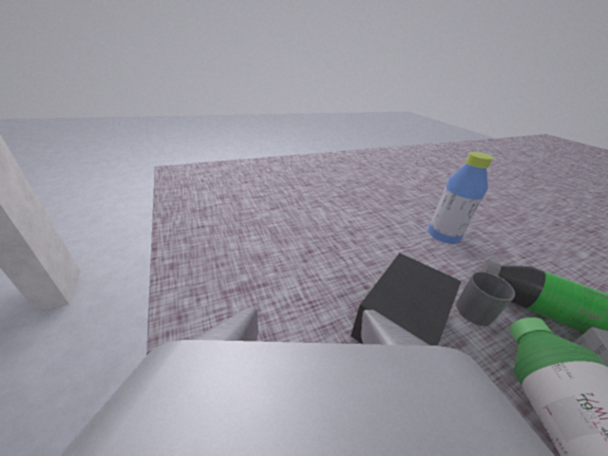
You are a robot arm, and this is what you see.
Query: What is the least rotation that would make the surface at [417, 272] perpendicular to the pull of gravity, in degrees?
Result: about 0 degrees
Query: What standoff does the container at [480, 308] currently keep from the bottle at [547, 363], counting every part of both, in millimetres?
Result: about 19 mm
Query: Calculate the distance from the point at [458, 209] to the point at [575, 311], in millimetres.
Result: about 171 mm
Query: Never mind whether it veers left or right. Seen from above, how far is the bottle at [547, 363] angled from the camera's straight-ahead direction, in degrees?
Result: about 2 degrees
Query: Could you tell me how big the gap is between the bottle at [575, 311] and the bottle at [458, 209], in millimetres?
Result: about 73 mm
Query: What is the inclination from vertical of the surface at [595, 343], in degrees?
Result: about 0 degrees
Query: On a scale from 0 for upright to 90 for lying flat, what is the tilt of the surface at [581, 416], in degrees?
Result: about 36 degrees
